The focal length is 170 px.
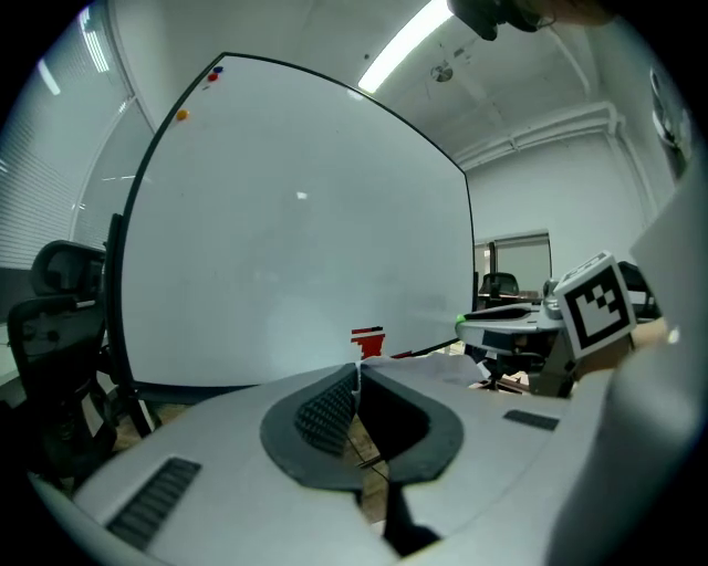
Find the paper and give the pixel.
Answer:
[427, 368]

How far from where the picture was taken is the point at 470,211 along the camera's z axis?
2.420 ft

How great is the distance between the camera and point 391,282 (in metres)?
0.443

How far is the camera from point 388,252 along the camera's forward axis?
439mm

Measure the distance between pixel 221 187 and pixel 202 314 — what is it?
238 mm

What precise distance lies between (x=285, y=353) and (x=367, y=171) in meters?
0.488

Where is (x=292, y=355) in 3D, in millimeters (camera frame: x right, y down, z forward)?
(-126, 150, 317)

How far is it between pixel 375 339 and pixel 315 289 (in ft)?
0.684

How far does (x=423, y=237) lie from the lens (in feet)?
1.691

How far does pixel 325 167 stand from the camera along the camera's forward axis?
34.5 cm

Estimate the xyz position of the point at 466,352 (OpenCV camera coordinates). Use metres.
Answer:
(0.597, 0.369, 0.754)

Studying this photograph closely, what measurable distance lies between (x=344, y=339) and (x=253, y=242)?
28.2 centimetres

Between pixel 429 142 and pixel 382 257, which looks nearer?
pixel 382 257

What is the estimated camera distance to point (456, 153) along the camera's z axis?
192.5 centimetres

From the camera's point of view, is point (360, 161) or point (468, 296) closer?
point (360, 161)

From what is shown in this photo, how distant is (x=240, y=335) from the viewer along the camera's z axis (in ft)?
0.879

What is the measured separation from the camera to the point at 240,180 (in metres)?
0.257

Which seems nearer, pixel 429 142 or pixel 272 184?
pixel 272 184
